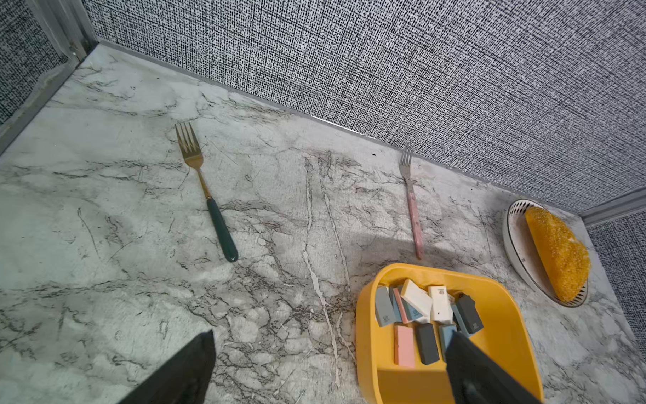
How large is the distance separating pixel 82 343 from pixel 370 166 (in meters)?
0.42

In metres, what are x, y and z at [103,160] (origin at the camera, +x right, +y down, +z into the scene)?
(-0.263, -0.046, 0.289)

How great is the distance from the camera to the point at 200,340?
8.5cm

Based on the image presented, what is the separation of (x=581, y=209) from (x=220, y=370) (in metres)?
0.91

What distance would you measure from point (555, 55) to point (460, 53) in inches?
5.48

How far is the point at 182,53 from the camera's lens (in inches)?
15.38

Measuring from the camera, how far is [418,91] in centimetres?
42.1

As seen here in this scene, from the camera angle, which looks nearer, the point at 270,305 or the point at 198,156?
the point at 270,305

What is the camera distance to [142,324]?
9.31 inches

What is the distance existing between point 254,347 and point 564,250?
52.9 cm

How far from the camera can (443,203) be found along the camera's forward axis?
45.7 cm

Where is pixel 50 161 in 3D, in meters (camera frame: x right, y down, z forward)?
(-0.305, -0.042, 0.270)

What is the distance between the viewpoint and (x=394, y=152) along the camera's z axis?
18.60 inches

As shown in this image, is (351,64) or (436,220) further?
(436,220)

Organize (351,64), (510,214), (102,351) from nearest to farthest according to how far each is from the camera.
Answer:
(102,351) → (351,64) → (510,214)

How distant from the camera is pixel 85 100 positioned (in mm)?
312

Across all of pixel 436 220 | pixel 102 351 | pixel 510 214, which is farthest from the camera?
pixel 510 214

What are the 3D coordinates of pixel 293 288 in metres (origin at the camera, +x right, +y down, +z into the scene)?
(-0.037, 0.103, 0.299)

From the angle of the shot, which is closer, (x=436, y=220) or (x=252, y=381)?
(x=252, y=381)

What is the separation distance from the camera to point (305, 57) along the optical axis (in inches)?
15.36

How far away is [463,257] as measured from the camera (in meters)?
0.42

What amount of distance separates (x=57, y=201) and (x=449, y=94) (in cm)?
56.1

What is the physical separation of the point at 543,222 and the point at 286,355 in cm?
50.4
